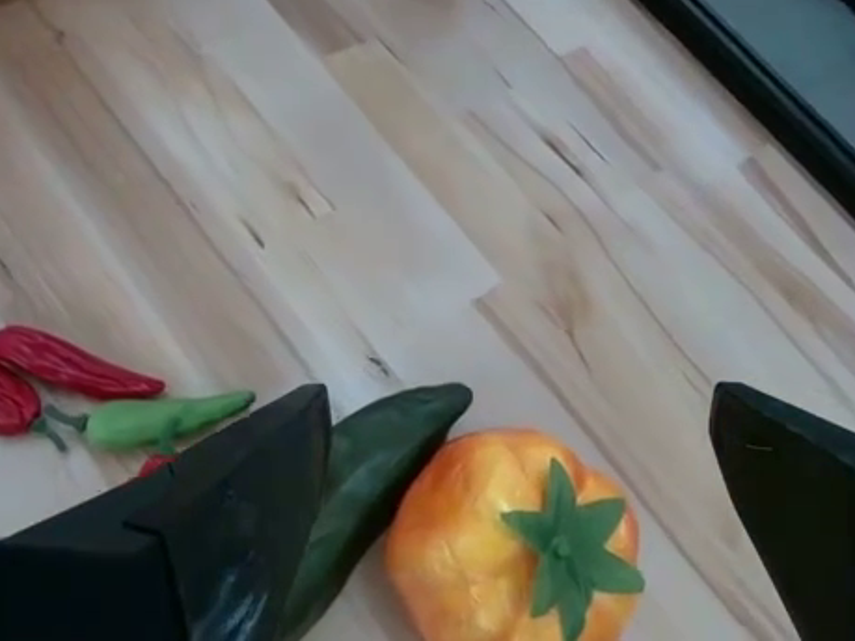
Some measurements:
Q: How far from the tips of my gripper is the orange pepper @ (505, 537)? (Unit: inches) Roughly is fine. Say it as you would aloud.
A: Three inches
